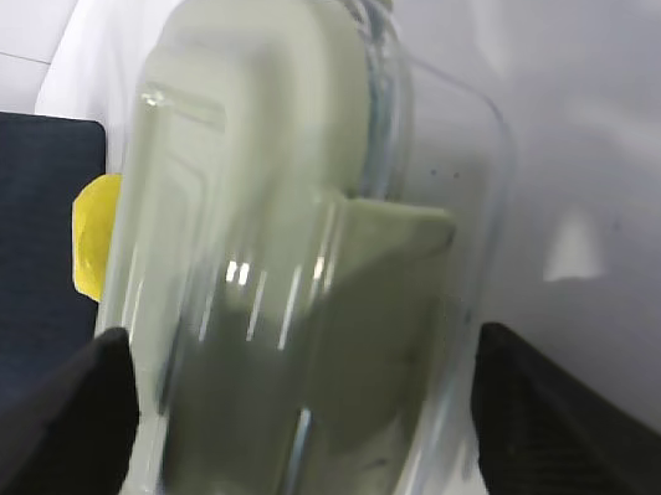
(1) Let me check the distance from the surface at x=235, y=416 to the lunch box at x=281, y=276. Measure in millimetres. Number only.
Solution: 25
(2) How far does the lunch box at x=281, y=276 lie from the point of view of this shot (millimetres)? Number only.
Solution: 92
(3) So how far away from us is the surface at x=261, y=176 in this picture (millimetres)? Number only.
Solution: 94
